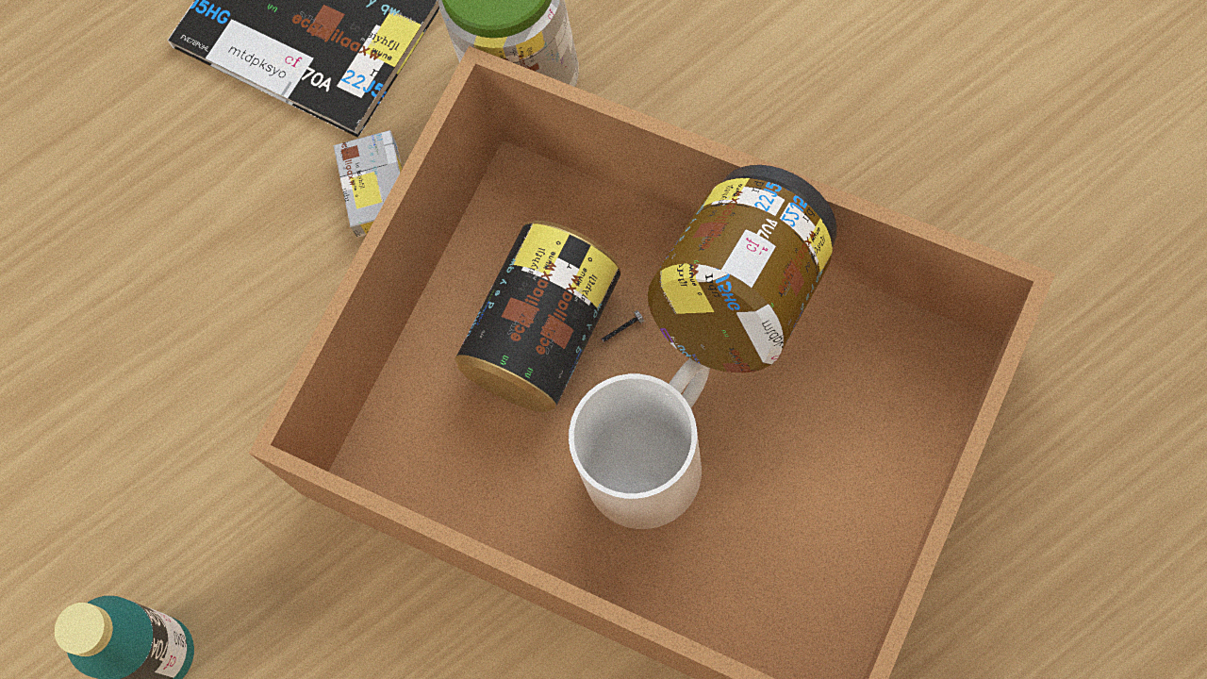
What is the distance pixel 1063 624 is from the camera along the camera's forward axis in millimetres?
989

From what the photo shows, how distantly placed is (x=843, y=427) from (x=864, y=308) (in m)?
0.09

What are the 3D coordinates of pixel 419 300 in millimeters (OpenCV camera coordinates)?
(-130, -27, 1093)

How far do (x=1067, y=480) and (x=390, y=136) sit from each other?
523 millimetres

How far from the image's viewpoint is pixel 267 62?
1152mm

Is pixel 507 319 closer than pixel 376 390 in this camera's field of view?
Yes

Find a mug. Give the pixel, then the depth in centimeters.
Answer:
[640, 446], 104.2 centimeters

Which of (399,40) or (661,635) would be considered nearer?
(661,635)

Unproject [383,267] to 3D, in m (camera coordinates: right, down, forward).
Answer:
(-0.142, -0.047, 1.005)

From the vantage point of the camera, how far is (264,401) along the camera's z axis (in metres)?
1.08

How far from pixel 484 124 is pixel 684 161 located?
0.15 metres

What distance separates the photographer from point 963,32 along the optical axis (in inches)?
44.20

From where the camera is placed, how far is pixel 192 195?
1.14m

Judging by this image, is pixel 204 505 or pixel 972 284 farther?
pixel 204 505

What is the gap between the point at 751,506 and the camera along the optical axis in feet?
3.37

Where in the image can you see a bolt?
(624,325)

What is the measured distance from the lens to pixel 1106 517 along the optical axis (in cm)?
100.7

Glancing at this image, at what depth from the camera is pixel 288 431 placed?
0.96 metres

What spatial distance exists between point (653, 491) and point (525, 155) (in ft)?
0.99
